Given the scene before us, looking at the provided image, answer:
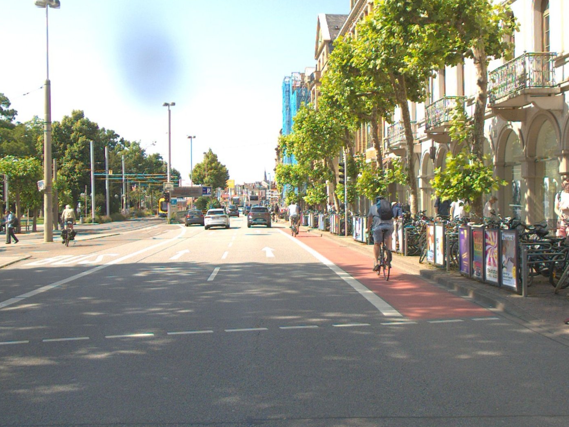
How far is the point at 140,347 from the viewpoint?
7032 millimetres

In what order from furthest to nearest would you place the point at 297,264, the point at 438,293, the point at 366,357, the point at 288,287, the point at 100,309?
the point at 297,264
the point at 288,287
the point at 438,293
the point at 100,309
the point at 366,357

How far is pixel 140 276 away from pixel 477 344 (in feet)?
29.7

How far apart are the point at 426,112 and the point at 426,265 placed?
585 inches

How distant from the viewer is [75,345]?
715cm

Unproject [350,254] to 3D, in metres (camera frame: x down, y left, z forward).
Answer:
(1.21, -2.05, 20.37)

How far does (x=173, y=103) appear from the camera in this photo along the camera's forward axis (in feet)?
238

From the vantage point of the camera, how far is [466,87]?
88.1 ft

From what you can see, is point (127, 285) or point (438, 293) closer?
point (438, 293)

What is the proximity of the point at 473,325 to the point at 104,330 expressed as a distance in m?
4.64

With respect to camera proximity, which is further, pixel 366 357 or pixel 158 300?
pixel 158 300

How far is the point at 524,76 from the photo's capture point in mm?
21439

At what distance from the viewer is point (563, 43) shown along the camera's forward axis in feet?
61.6

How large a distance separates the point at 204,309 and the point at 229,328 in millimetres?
1707

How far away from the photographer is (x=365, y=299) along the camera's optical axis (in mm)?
10739

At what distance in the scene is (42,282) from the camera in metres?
13.9

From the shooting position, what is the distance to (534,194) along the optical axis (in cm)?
2136

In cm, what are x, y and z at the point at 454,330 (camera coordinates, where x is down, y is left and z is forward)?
(137, -209, 820)

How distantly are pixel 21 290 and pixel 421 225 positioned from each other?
36.8 ft

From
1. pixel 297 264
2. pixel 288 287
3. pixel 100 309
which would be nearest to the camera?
pixel 100 309

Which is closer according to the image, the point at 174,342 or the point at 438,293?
the point at 174,342

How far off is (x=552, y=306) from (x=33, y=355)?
22.8 feet

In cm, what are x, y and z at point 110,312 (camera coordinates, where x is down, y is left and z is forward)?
(137, 255, 960)
